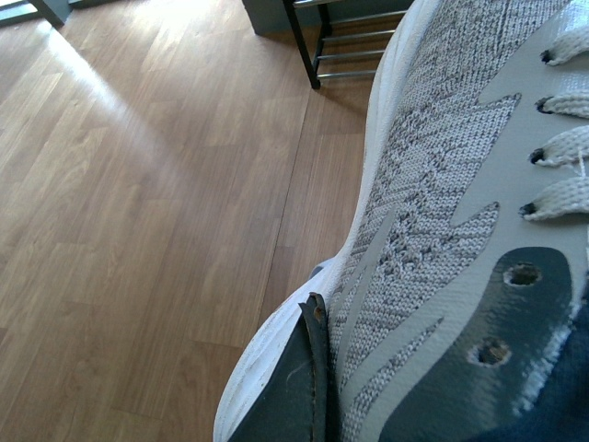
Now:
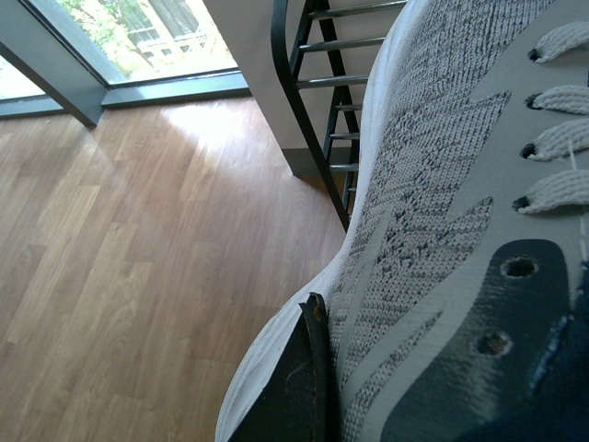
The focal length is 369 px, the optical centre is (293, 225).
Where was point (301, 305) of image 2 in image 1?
on the gripper
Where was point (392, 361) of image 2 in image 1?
on the gripper
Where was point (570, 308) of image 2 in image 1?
on the gripper
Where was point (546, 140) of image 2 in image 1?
moved
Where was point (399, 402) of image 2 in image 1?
on the gripper
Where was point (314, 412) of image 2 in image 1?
on the gripper
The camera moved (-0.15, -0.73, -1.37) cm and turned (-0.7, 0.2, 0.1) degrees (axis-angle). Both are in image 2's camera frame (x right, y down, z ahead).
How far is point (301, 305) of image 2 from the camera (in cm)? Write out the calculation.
Match in image 1: it moves with the camera, so can't triangulate
Depth by eye ≈ 8.8 cm
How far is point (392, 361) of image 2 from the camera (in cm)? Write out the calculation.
Match in image 1: it moves with the camera, so can't triangulate
Depth by eye ≈ 6.8 cm
